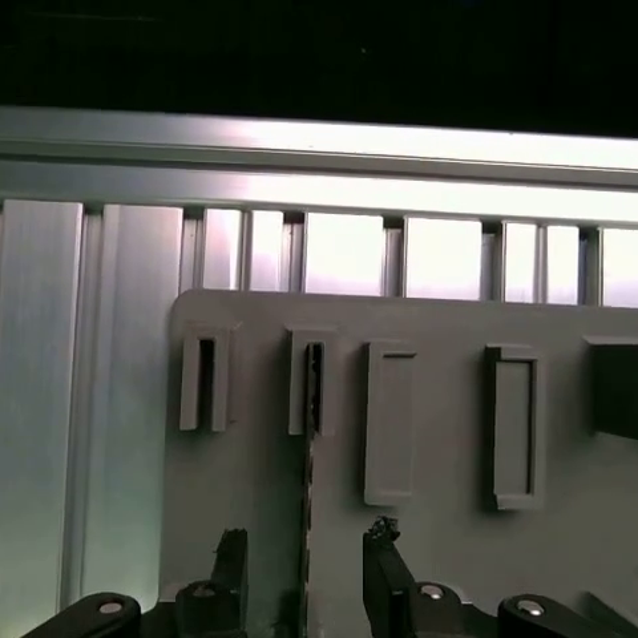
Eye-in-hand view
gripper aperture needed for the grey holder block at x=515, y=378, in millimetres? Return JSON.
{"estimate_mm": 20}

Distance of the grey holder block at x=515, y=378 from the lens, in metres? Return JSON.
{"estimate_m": 0.191}

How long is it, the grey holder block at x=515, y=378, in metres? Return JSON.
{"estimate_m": 0.058}

